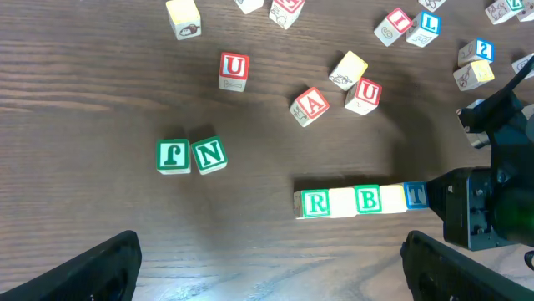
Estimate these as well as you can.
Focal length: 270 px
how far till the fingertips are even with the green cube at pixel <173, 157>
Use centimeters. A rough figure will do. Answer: 16 cm
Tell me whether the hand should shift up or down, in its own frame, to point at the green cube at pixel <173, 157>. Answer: Down
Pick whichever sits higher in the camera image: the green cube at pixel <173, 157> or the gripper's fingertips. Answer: The green cube at pixel <173, 157>
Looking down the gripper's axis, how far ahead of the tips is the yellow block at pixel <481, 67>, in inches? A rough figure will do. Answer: 12 in
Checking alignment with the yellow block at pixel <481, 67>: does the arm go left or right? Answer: Right
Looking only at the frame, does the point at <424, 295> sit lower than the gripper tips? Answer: Yes
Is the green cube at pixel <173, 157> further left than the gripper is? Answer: Yes
